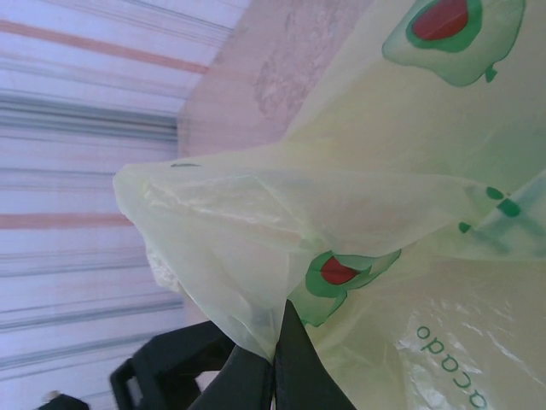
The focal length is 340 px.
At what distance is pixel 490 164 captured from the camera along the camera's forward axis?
0.17 meters

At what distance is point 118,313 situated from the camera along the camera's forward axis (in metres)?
0.81

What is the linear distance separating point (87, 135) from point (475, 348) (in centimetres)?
90.1

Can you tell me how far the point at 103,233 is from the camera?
2.697 ft

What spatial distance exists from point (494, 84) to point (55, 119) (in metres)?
0.90

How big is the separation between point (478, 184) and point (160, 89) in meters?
0.72

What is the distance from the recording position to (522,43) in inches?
6.70

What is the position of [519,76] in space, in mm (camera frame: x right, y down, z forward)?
(126, -64, 169)

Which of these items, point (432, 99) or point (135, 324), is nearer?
point (432, 99)

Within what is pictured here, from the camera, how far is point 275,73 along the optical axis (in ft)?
1.43

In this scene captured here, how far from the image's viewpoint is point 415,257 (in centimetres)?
19.2

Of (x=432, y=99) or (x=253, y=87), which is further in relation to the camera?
(x=253, y=87)

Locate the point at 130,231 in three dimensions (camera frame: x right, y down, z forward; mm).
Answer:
(-359, 74, 853)

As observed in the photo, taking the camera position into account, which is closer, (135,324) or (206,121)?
(206,121)

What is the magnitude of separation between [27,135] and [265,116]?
637 millimetres

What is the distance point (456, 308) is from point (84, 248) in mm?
823

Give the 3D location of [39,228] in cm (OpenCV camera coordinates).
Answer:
(-52.7, 5.8, 75.9)

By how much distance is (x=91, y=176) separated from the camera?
0.83 m

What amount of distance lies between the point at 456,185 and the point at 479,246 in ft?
0.11

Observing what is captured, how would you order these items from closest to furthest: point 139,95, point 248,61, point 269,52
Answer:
point 269,52 → point 248,61 → point 139,95

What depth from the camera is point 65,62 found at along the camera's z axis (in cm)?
62.9

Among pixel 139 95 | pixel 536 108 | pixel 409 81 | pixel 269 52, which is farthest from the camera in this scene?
pixel 139 95

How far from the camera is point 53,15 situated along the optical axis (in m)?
0.51
